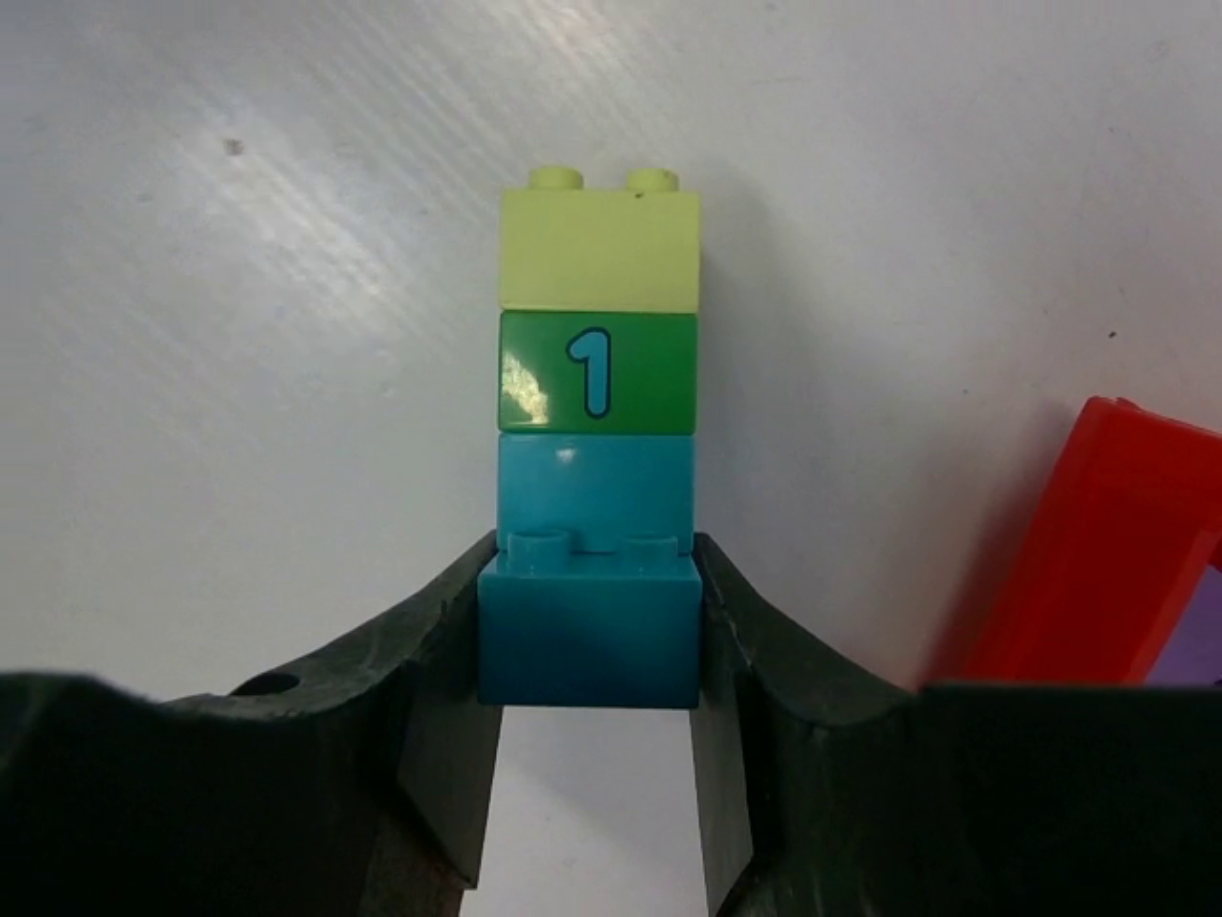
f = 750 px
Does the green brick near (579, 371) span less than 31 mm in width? Yes
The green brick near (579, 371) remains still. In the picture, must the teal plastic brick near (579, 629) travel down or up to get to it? Up
